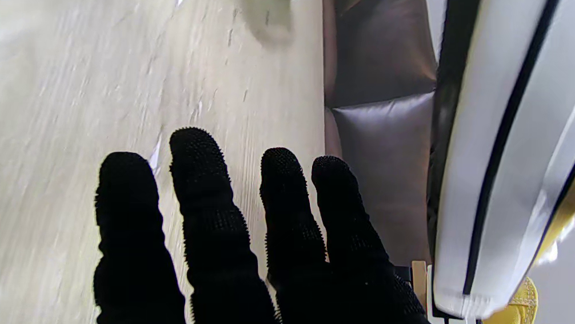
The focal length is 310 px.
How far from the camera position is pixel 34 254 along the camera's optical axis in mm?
149

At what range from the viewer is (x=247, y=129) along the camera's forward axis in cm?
34.6

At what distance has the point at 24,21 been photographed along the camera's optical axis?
0.507 feet

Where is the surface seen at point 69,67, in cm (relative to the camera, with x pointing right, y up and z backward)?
(-11.8, 5.1, -17.3)

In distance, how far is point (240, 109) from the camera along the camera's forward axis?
0.337 m

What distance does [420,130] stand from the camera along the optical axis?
20.40 inches

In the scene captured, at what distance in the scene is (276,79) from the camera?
16.97 inches

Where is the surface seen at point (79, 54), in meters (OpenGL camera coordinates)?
(-0.116, 0.060, -0.179)

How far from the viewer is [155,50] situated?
233 mm

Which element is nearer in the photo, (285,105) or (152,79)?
(152,79)

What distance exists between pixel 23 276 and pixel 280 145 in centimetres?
30.5

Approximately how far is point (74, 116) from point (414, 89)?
1.657 feet

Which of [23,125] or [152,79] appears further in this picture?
[152,79]

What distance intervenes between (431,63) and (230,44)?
0.372 m

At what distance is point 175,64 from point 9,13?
11.0cm

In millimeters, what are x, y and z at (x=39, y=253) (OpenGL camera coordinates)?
(-116, -43, -151)

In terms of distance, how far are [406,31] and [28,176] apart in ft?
1.922

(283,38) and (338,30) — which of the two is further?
(338,30)

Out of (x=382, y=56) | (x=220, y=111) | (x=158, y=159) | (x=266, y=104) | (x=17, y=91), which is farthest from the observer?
(x=382, y=56)

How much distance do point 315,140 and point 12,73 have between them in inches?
17.24

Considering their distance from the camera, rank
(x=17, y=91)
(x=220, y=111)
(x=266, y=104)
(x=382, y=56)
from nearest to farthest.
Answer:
(x=17, y=91), (x=220, y=111), (x=266, y=104), (x=382, y=56)

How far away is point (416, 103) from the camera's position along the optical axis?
52.9 centimetres

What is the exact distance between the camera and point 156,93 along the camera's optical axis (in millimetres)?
229
